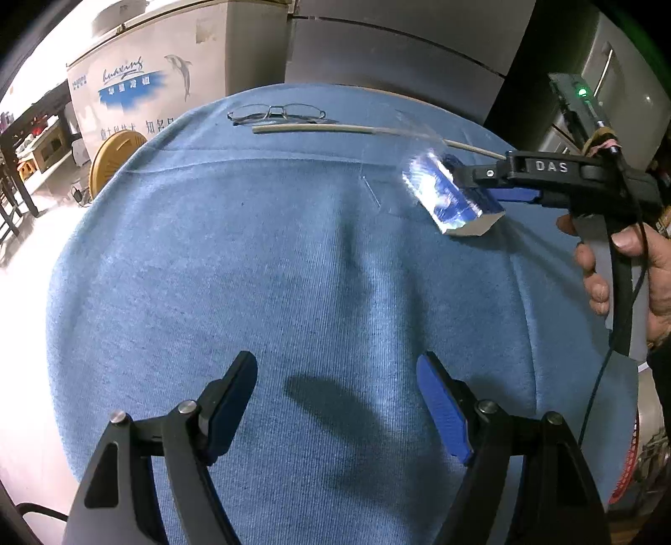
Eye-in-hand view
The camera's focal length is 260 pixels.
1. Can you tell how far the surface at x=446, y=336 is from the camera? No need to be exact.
15 centimetres
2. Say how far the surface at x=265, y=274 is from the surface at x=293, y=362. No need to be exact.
6 centimetres
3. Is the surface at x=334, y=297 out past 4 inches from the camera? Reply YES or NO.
YES
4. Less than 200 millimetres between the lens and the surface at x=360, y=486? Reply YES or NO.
YES
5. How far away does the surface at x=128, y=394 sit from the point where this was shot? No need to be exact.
10 centimetres
